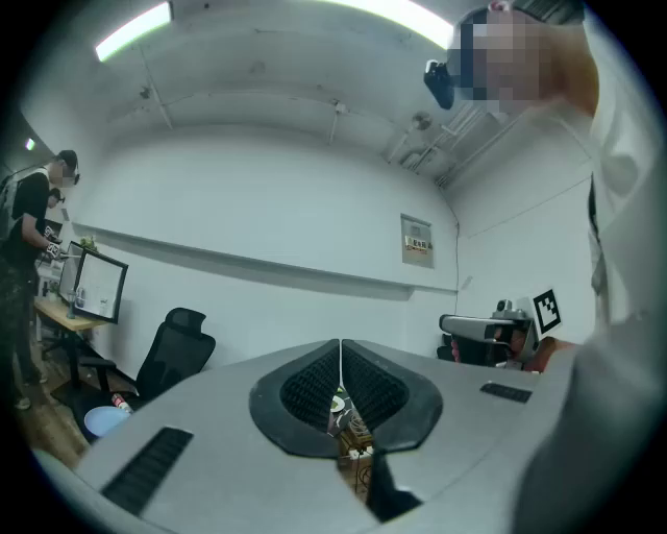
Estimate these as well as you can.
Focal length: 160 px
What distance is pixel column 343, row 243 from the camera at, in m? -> 1.307 metres
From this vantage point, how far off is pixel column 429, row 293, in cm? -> 146.8 centimetres
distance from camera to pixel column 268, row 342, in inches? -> 44.0 inches
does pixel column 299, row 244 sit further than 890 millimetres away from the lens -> yes
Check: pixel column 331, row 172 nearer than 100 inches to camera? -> yes
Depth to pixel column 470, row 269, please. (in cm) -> 145.7 centimetres
